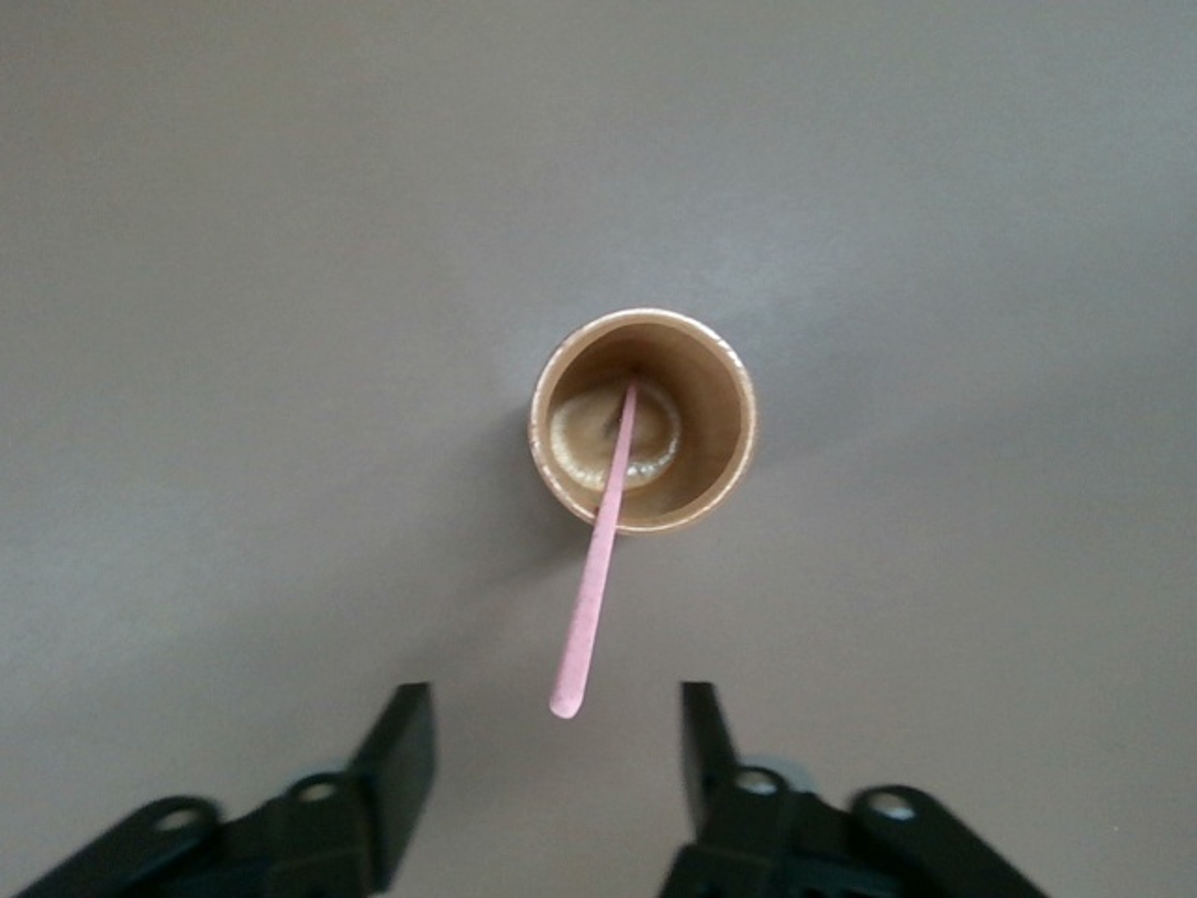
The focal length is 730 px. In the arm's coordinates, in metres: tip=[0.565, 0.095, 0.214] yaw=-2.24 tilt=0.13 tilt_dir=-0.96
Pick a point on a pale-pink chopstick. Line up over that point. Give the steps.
Pale-pink chopstick: at (580, 644)
Where the gripper would land: (557, 687)
Error right in the picture ≈ 0.005 m
Error up in the picture ≈ 0.008 m
Picture right, in the arm's axes = (cos(yaw), sin(yaw)) = (cos(-2.24), sin(-2.24)) = (-0.620, -0.784)
Picture up, in the arm's axes = (-sin(yaw), cos(yaw)) = (0.784, -0.620)
Move = error right * picture right + error up * picture up = 0.005 * (-0.620, -0.784) + 0.008 * (0.784, -0.620) = (0.003, -0.009) m
New position = tip + move = (0.565, 0.095) + (0.003, -0.009) = (0.568, 0.086) m
Length of the move = sqrt(0.003^2 + (-0.009)^2) = 0.009 m
Lined up to begin with (within 0.02 m)? 0.009 < 0.02, so yes
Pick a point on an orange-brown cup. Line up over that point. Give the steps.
Orange-brown cup: at (696, 410)
Where the gripper would land: (557, 687)
Error right in the picture ≈ 0.060 m
Error up in the picture ≈ 0.078 m
Picture right, in the arm's axes = (cos(yaw), sin(yaw)) = (cos(-2.24), sin(-2.24)) = (-0.620, -0.784)
Picture up, in the arm's axes = (-sin(yaw), cos(yaw)) = (0.784, -0.620)
Move = error right * picture right + error up * picture up = 0.060 * (-0.620, -0.784) + 0.078 * (0.784, -0.620) = (0.024, -0.095) m
New position = tip + move = (0.565, 0.095) + (0.024, -0.095) = (0.589, 0.000) m
Length of the move = sqrt(0.024^2 + (-0.095)^2) = 0.098 m
Lined up to begin with (within 0.02 m)? 0.098 >= 0.02, so no
